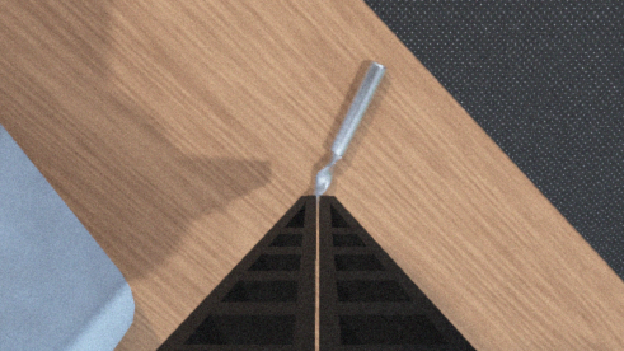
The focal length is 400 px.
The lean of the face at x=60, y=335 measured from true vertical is 0 degrees.
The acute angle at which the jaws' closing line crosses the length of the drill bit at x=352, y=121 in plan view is 67 degrees.
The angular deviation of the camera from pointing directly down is 26 degrees.
